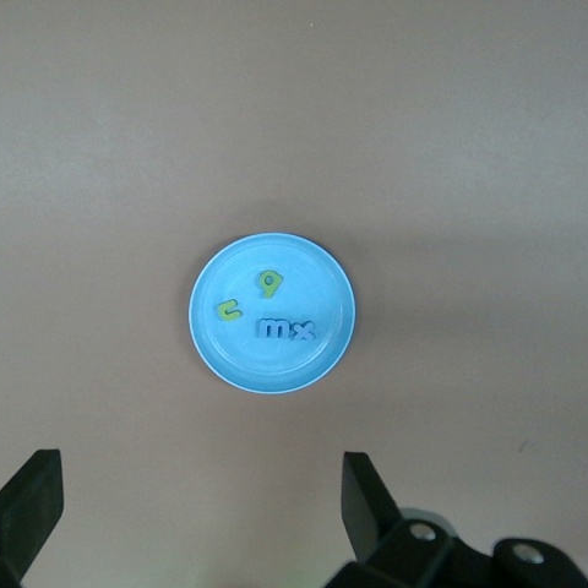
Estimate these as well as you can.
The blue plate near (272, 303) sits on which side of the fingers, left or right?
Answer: right
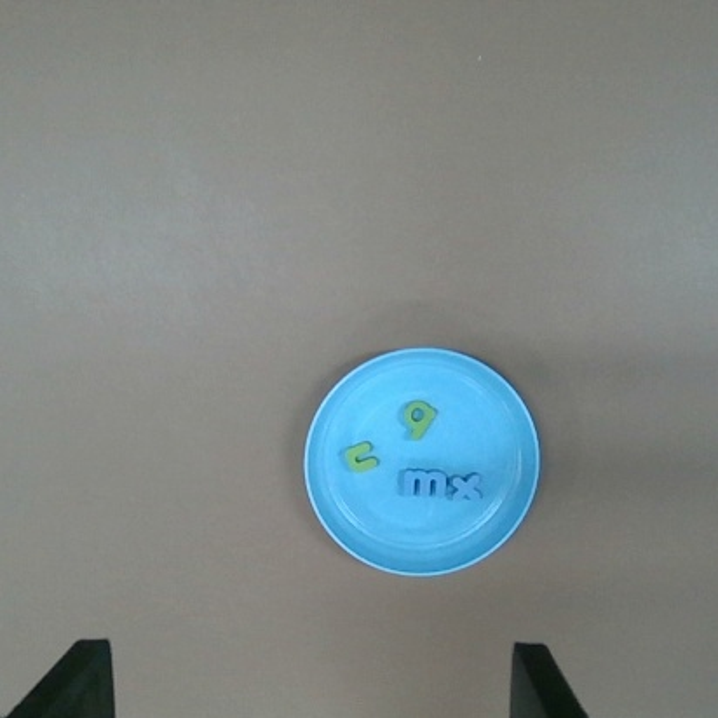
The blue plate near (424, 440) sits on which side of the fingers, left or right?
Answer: right
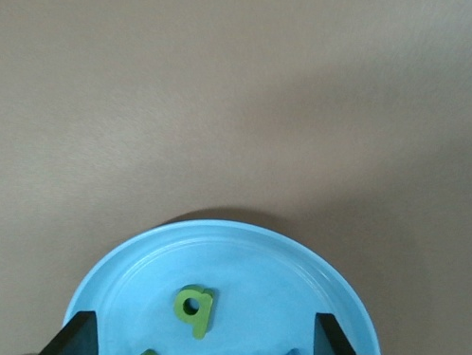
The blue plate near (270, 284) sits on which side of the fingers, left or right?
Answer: right
